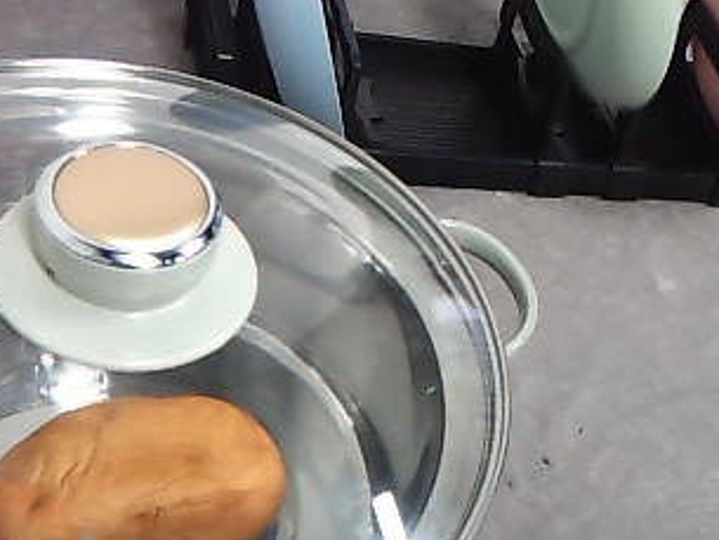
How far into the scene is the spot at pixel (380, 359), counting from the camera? Along the camera's viewing axis, the spot at pixel (380, 359) is 0.413 m out.
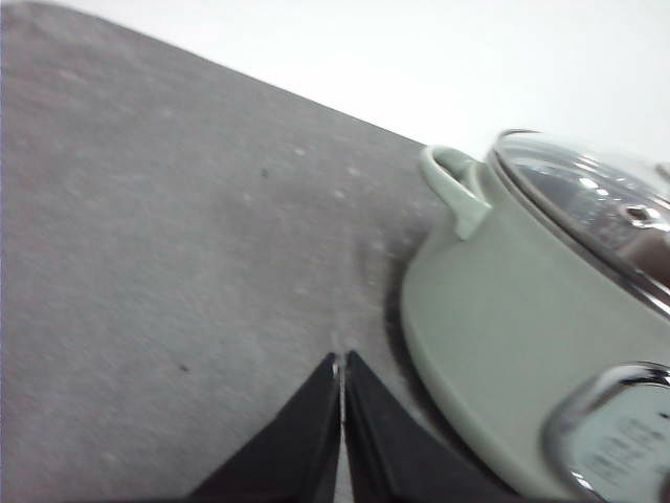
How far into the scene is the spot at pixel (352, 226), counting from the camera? Along the camera's viewing axis, the spot at pixel (352, 226) is 0.443 m out.
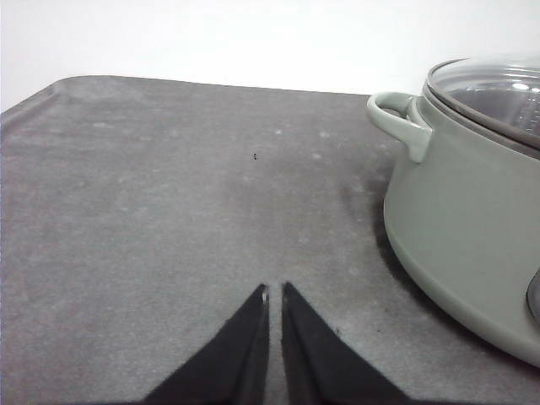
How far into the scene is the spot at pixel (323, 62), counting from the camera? Along the camera's viewing axis, the spot at pixel (323, 62) is 0.694 m out.
